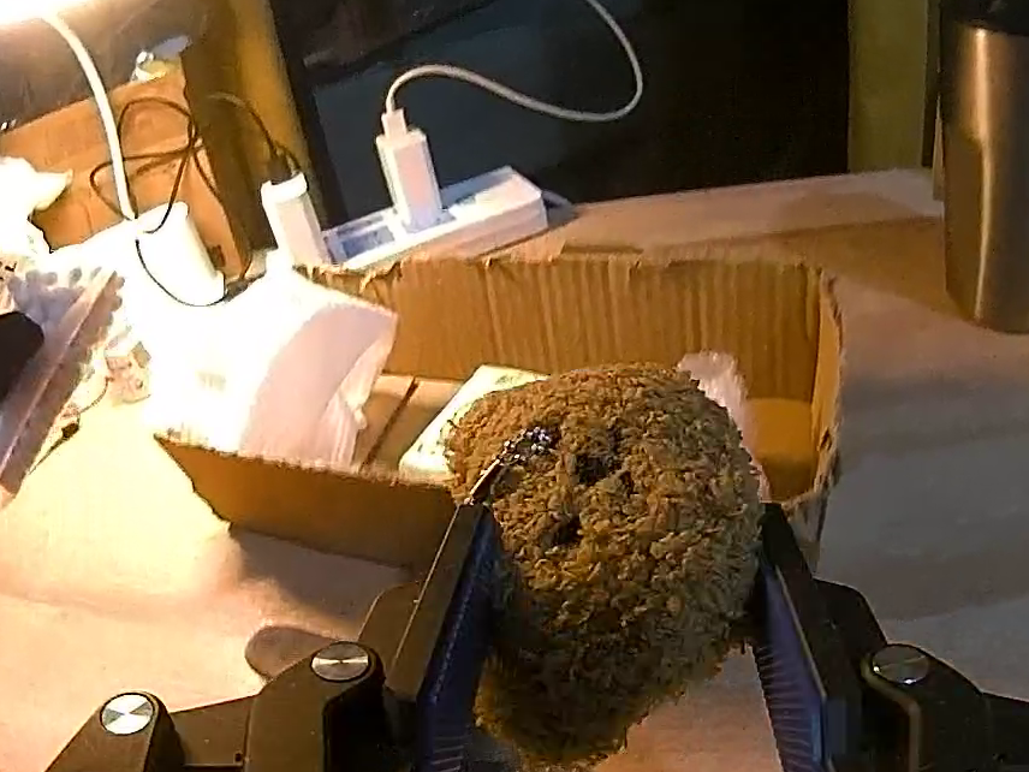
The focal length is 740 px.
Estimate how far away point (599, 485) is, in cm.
11.2
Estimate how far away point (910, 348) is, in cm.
33.8
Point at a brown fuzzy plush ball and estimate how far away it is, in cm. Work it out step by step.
Pixel: (616, 540)
Endpoints: (502, 577), (760, 545)
Apparent size = sqrt((760 - 502)**2 + (577 - 545)**2) = 260 px
Actual size ~ 3.9 cm
Distance from the camera = focal length * actual size / apparent size = 740 * 3.9 / 260 = 11.1 cm
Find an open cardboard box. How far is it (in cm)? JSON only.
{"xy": [604, 312], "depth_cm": 31.8}
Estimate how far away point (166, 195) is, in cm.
45.7
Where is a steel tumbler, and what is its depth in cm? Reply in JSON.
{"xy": [1024, 143], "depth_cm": 27.6}
